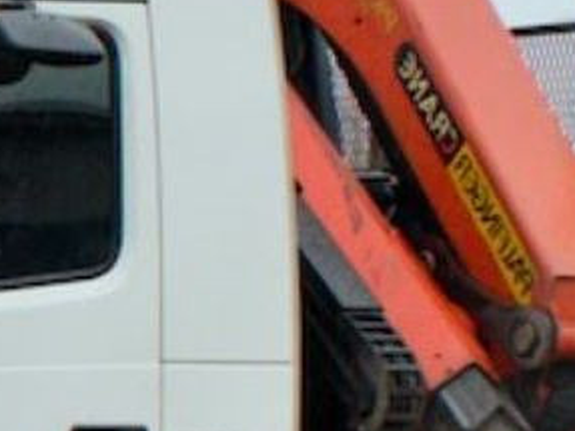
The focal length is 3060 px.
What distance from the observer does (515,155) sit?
8588 millimetres

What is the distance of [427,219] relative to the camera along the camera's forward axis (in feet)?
28.9

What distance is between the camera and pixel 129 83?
25.7 ft

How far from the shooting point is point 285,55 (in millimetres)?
8851

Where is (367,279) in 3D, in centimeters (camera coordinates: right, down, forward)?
(22, 17, 835)

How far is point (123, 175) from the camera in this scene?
776 centimetres

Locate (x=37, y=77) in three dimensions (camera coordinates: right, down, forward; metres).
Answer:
(-0.62, -0.34, 7.69)

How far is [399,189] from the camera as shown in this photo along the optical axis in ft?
29.2

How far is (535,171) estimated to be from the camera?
861 centimetres

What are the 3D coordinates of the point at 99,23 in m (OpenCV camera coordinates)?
(-0.48, -0.49, 7.85)

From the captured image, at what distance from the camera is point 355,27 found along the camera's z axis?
8.71m

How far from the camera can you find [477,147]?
8.54m
